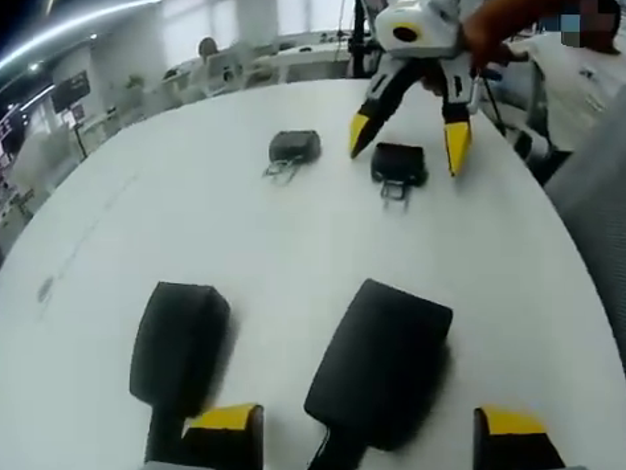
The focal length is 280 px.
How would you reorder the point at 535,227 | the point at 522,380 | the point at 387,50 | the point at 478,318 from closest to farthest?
the point at 522,380, the point at 478,318, the point at 535,227, the point at 387,50

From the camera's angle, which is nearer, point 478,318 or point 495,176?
point 478,318

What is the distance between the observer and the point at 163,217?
26.8 cm

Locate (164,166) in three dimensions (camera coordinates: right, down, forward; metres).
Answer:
(-0.225, -0.109, 0.375)

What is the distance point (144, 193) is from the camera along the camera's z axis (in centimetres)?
32.1

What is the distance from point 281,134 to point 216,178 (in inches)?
3.44

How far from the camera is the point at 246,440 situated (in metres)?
0.074

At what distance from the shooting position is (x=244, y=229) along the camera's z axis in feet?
0.751

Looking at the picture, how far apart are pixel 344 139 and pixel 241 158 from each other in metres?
0.128

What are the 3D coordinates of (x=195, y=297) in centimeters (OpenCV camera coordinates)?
(-7.0, 3.3, 15.2)

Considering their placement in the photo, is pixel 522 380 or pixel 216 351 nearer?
pixel 522 380

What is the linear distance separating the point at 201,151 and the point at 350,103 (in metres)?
0.259

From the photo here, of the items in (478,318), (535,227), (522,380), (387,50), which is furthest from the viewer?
(387,50)

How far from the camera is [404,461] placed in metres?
0.093

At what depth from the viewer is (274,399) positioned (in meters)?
0.126

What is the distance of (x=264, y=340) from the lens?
15.2cm

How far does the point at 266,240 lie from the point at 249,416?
0.142 meters

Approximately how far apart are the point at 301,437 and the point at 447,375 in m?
0.082

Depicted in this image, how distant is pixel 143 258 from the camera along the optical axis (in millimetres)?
225

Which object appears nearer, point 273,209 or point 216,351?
point 216,351

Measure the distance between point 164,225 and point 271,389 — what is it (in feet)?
0.659

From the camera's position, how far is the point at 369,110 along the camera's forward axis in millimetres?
267

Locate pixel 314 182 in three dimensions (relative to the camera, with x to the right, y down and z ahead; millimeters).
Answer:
(0, -51, 268)
